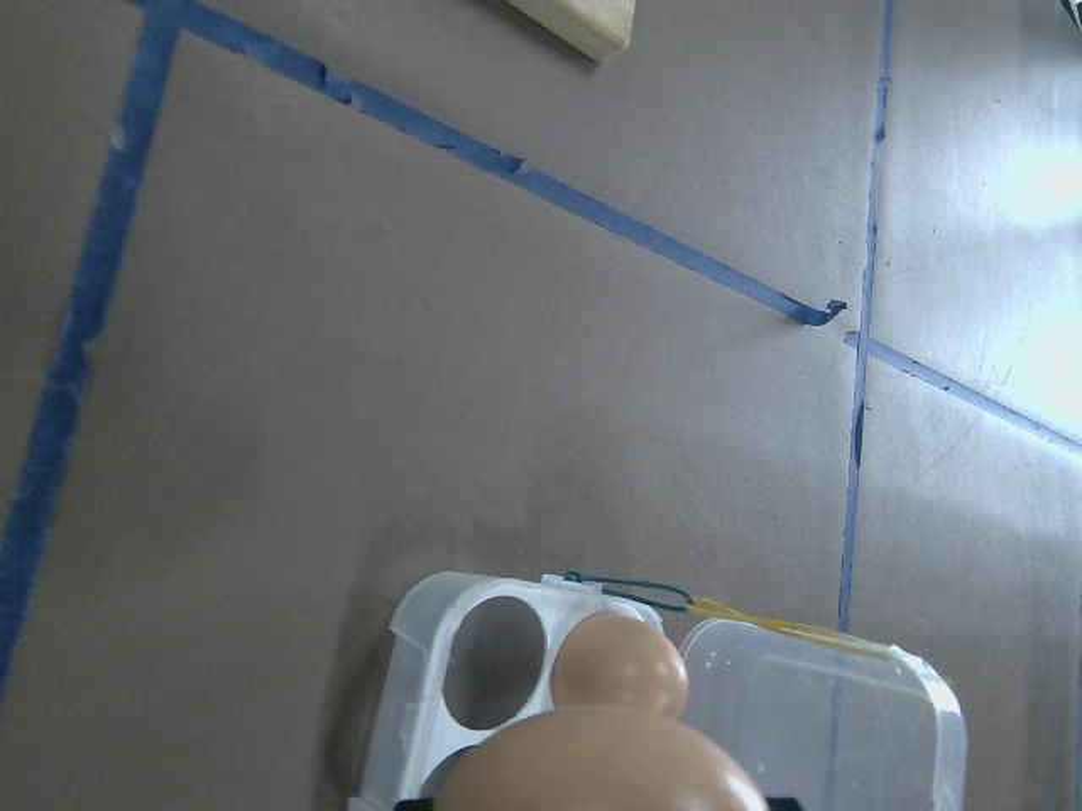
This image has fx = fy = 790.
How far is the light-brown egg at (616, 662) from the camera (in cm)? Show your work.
Physical size ≈ 4.5 cm
Edge pixels: (556, 657), (686, 669)
Apparent size = √((686 − 556)² + (669 − 657)²) = 131 px
Distance from the camera = focal length × physical size / apparent size = 790 × 4.5 / 131 = 27.1 cm
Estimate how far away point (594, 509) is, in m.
0.327
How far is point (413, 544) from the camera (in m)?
0.272
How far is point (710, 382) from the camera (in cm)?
38.0
